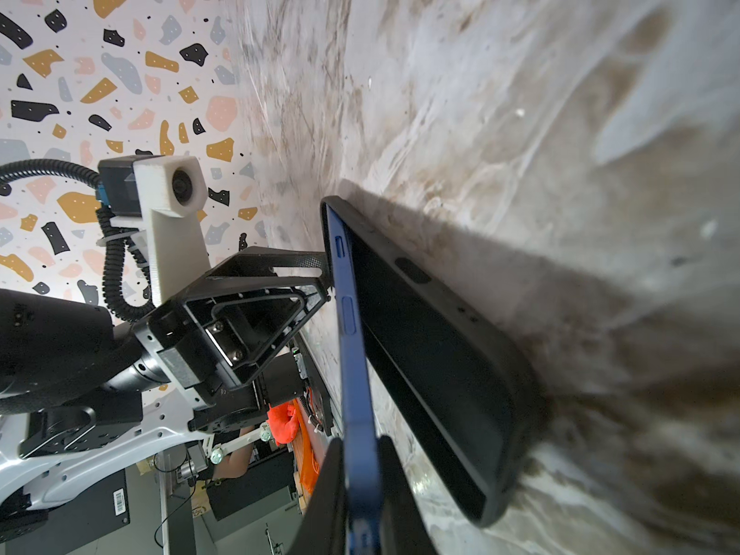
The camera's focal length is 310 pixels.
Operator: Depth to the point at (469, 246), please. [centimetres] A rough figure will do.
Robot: It's about 10 cm away.
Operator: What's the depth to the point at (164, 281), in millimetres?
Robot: Roughly 192 mm from the viewpoint.
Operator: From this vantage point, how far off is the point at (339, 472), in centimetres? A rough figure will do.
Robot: It's about 8 cm away.
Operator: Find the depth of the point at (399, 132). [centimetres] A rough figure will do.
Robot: Close to 12 cm.
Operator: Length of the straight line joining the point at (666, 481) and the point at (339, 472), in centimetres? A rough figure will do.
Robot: Around 7 cm.
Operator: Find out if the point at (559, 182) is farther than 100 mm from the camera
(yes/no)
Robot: no
